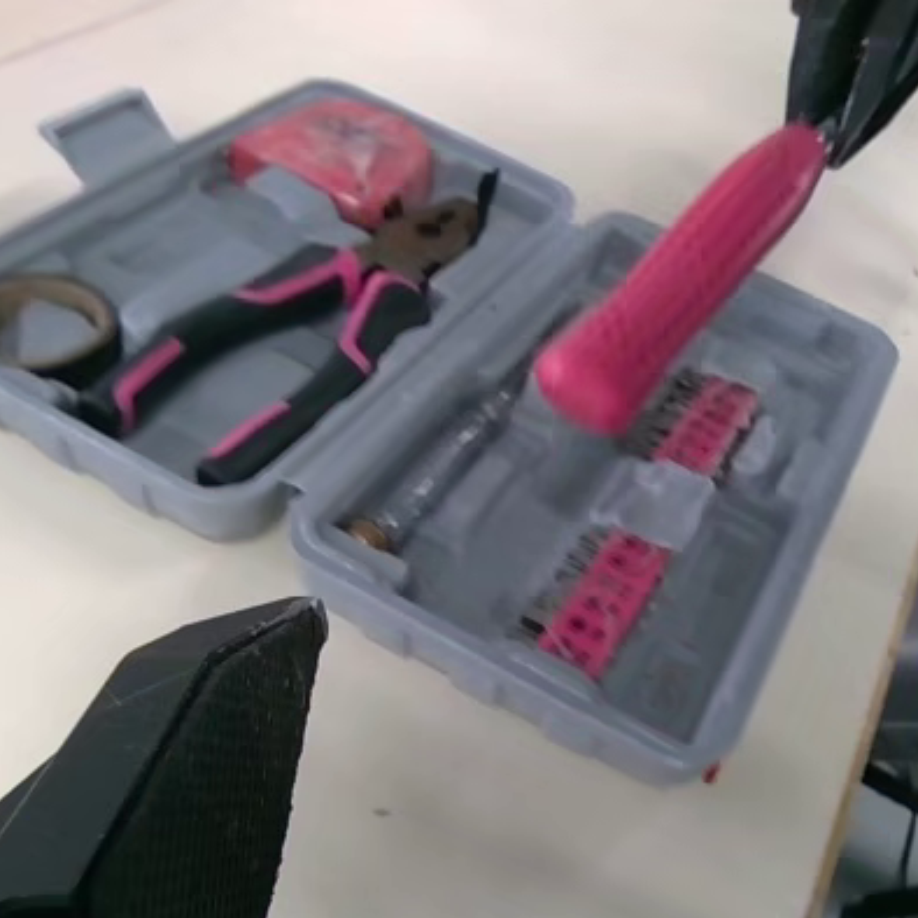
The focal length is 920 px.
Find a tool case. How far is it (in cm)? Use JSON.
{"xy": [725, 490], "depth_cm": 26.9}
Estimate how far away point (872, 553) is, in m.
0.283
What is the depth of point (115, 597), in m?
0.215
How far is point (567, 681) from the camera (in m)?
0.208
